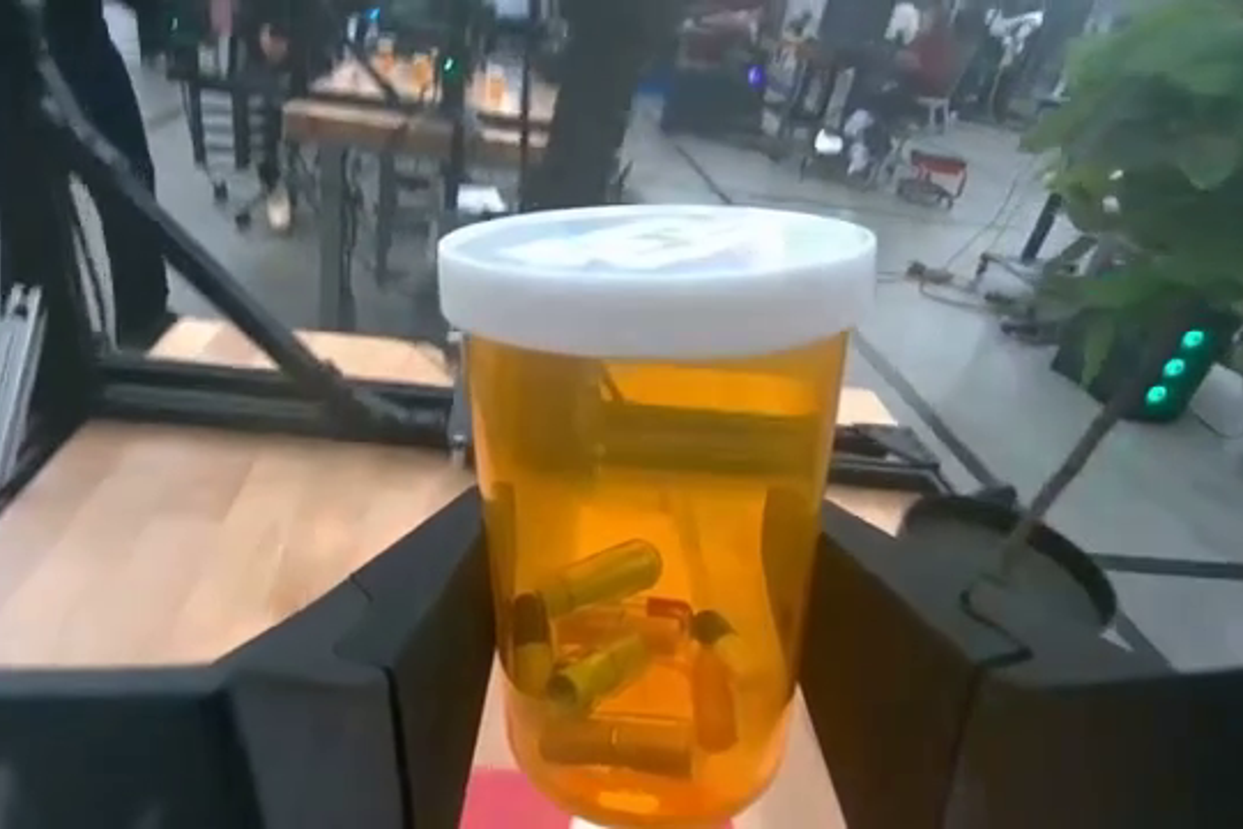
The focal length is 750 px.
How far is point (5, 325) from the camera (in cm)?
52.5
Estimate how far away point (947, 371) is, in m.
3.19
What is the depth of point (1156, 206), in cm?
28.0
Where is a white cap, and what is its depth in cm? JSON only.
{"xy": [643, 279], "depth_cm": 6.8}
